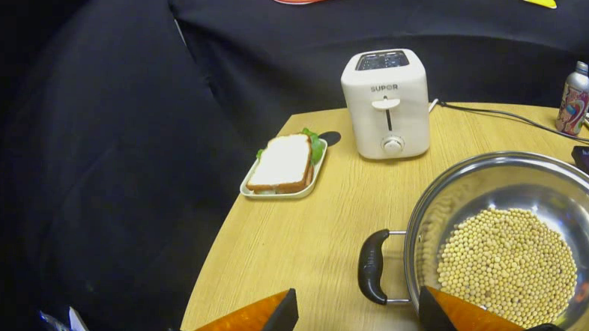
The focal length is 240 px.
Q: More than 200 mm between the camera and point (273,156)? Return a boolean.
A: True
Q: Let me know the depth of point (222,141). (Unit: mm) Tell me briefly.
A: 712 mm, roughly.
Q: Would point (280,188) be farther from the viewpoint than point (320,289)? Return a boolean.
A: True
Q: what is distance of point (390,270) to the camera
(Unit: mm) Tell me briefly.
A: Depth: 216 mm.
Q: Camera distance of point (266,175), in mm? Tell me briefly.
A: 368 mm from the camera.
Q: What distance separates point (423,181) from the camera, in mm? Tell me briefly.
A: It's about 296 mm away.
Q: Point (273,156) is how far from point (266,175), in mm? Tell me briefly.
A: That's roughly 47 mm.
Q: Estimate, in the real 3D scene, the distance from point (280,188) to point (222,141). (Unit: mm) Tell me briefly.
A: 432 mm
